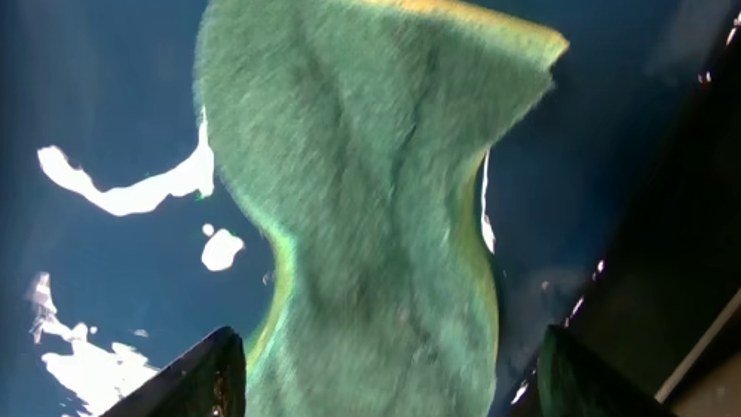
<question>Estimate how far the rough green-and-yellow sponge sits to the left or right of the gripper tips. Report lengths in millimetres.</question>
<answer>left by 4 millimetres</answer>
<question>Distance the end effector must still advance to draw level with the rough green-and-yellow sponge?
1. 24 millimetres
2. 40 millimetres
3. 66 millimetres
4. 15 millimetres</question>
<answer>2.</answer>
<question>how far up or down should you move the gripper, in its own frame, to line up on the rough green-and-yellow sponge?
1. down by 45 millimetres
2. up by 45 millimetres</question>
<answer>2.</answer>
